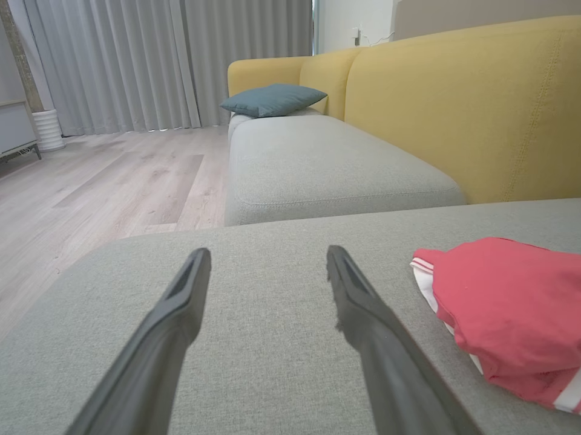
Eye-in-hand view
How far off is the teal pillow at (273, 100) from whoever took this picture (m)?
approximately 1.660 m
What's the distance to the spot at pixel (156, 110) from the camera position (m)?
approximately 3.393 m
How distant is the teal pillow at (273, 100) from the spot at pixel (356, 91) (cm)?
approximately 45.9 cm
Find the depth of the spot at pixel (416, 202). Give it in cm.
approximately 68.5 cm
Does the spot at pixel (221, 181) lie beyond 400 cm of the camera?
no
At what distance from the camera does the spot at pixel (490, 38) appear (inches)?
approximately 28.1 in
